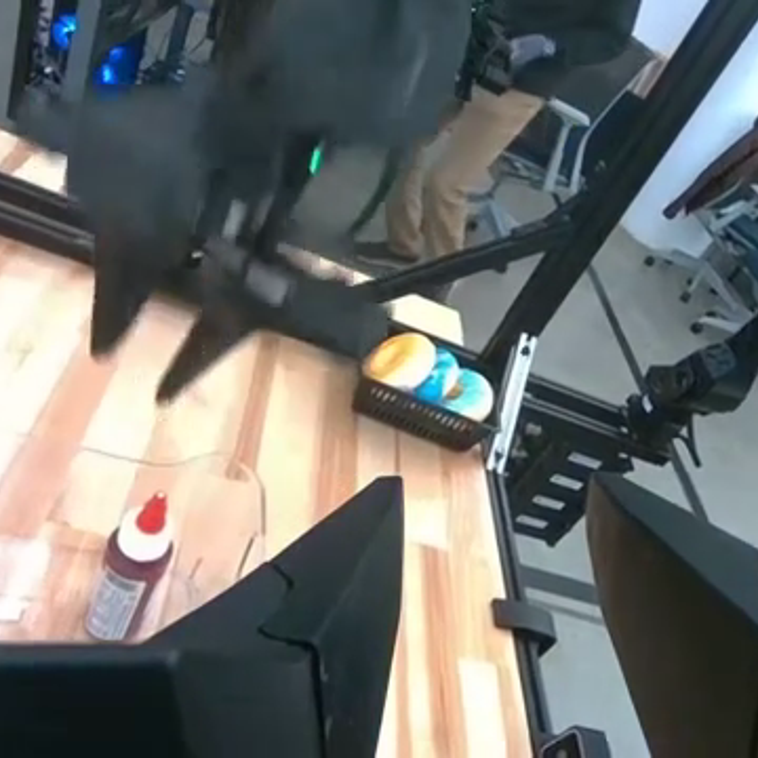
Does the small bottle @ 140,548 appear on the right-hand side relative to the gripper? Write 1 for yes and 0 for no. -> 0
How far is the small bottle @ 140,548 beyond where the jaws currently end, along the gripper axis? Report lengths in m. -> Approximately 0.216 m.
